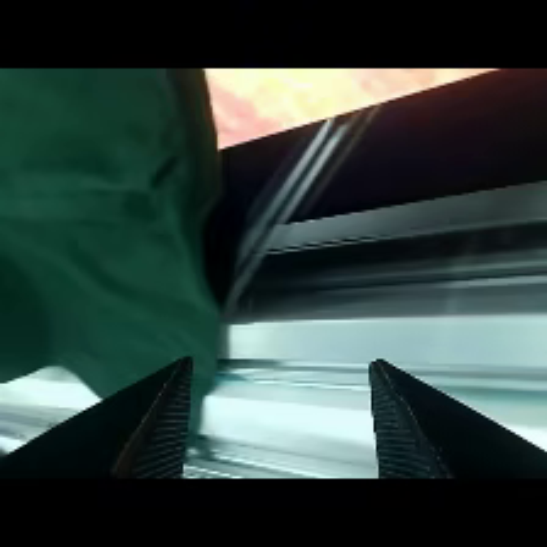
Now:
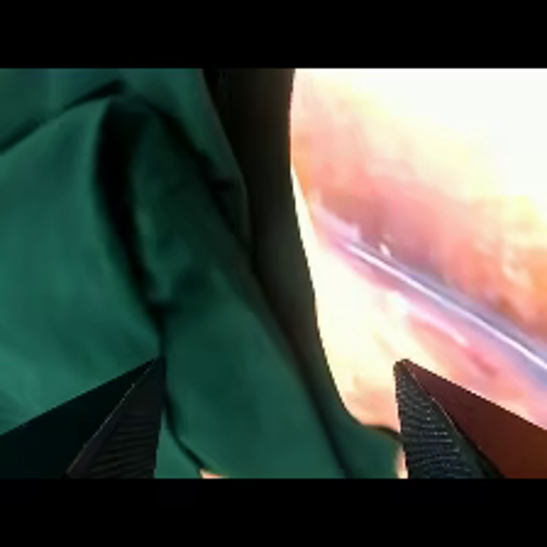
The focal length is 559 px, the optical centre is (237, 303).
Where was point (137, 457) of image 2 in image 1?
moved
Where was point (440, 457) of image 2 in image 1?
on the gripper
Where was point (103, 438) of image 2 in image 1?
on the gripper
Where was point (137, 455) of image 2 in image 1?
moved
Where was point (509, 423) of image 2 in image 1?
on the gripper
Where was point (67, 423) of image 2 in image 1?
on the gripper
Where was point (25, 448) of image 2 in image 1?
on the gripper
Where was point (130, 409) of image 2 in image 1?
on the gripper
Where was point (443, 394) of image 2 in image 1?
on the gripper
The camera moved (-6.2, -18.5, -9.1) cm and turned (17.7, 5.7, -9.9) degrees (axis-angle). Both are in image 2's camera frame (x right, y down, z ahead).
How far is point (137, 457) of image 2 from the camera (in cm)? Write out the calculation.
In image 1: it moved, so can't triangulate
Estimated depth ~ 14.1 cm
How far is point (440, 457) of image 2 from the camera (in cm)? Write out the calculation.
In image 1: it moves with the camera, so can't triangulate
Estimated depth ~ 13.9 cm
